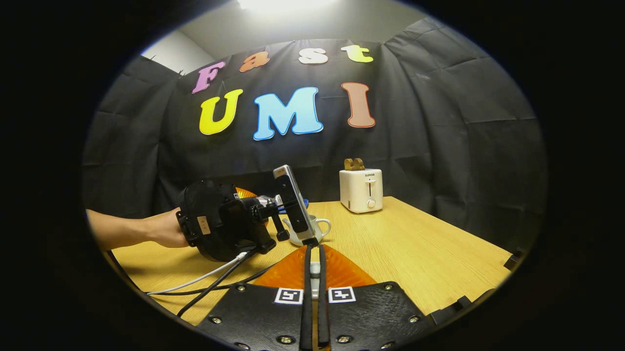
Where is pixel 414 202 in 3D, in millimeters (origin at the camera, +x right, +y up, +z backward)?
(504, -128, -651)

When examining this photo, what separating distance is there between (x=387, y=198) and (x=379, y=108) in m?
0.549

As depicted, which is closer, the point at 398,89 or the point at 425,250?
the point at 425,250

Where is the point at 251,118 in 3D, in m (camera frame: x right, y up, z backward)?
(-0.329, 0.372, -0.728)

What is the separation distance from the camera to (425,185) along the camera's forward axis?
0.615m

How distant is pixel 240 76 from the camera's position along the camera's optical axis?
0.736 metres

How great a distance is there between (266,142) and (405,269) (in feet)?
2.531

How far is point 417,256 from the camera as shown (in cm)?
19.9

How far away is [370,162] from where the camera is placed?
2.421 ft

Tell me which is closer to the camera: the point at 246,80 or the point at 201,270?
the point at 201,270

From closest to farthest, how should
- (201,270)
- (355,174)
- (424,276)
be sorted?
1. (424,276)
2. (201,270)
3. (355,174)

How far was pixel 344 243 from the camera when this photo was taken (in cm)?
31.1

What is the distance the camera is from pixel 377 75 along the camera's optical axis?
2.315ft

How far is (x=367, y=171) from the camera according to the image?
503 millimetres

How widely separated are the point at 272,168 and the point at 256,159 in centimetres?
10.4

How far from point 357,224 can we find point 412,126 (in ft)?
2.085

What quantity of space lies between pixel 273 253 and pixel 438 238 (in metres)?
0.361

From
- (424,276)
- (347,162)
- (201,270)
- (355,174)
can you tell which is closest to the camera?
(424,276)

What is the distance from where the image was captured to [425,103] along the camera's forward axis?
1.817 ft

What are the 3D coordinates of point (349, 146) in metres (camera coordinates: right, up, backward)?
(0.179, 0.187, -0.735)

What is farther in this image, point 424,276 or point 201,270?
point 201,270

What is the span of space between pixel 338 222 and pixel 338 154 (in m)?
0.402

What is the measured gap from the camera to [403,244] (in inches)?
10.10
